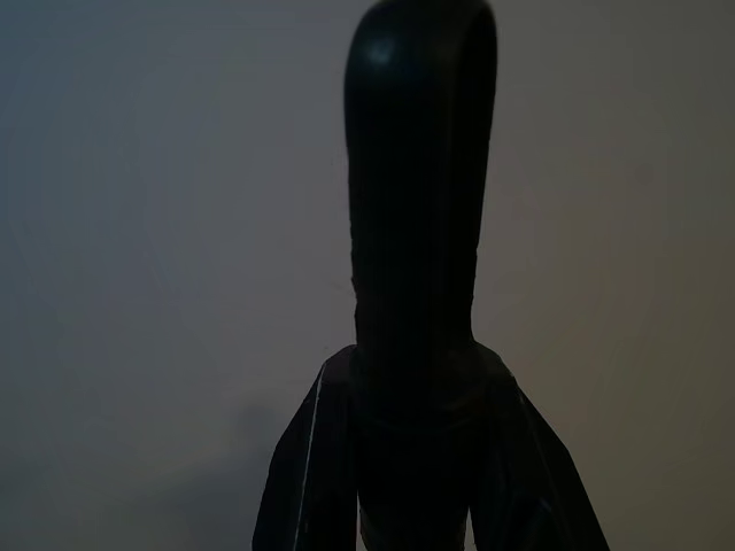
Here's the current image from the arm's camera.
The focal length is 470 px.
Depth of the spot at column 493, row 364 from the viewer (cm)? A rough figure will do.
Estimated at 8 cm.
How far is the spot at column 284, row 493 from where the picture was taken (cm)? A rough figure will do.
It's 6 cm away.
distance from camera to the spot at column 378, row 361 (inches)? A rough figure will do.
Looks like 3 in.
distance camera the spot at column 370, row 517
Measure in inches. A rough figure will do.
It's 3 in away.
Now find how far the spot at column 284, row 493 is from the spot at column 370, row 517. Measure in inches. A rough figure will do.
1 in or so.
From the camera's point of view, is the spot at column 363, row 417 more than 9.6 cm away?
nope
